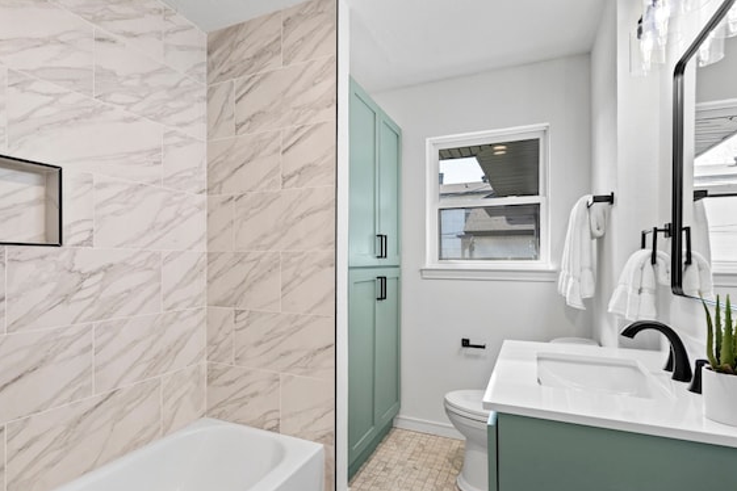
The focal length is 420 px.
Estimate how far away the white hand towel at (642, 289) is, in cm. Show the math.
Edges: (658, 249), (630, 321)
True size ≈ 27.1 cm
Size in pixels = sqrt((658 - 630)^2 + (321 - 249)^2) = 77 px
Depth = focal length * true size / size in pixels = 420 * 27.1 / 77 = 147.8 cm
